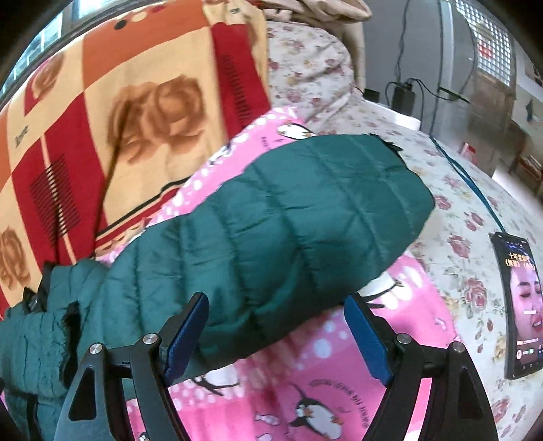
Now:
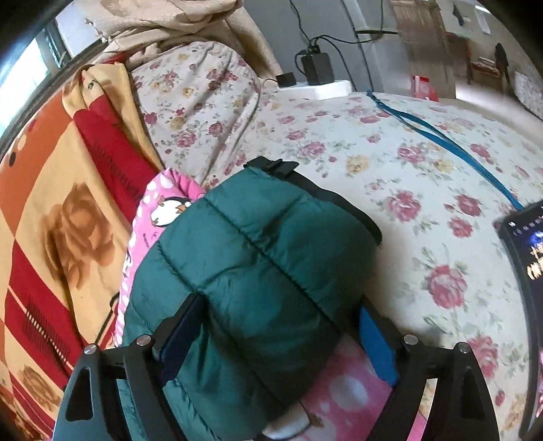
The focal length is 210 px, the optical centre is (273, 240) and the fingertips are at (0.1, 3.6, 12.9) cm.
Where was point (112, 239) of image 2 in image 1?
[200, 134]
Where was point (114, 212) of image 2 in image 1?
[218, 114]
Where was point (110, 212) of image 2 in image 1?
[214, 112]
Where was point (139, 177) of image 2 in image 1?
[256, 101]
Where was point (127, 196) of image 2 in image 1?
[234, 109]
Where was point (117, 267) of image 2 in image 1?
[191, 159]
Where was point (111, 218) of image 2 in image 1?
[213, 116]
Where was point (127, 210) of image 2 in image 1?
[229, 119]
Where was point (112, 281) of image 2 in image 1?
[177, 169]
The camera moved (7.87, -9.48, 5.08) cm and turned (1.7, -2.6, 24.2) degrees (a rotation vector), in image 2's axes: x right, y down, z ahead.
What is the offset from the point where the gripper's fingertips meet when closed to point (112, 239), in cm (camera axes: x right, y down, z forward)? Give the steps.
In image 1: (200, 134)
Lens distortion: too large to triangulate
Depth ≈ 24.0 cm
Right of the camera ≈ -23.5 cm
Down from the camera ≈ -0.1 cm
Offset = (right, down, depth) - fingertips = (-23.5, -0.1, 24.0) - (0.1, 3.6, 12.9) = (-23.6, -3.7, 11.1) cm
Between the fingers? no
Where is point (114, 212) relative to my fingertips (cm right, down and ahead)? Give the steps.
In image 1: (218, 114)
Lens distortion: too large to triangulate
Depth ≈ 22.4 cm
Right of the camera ≈ -21.8 cm
Down from the camera ≈ -3.8 cm
Offset = (right, down, depth) - fingertips = (-21.8, -3.8, 22.4) - (0.1, 3.6, 12.9) = (-21.9, -7.4, 9.5) cm
Between the fingers? no
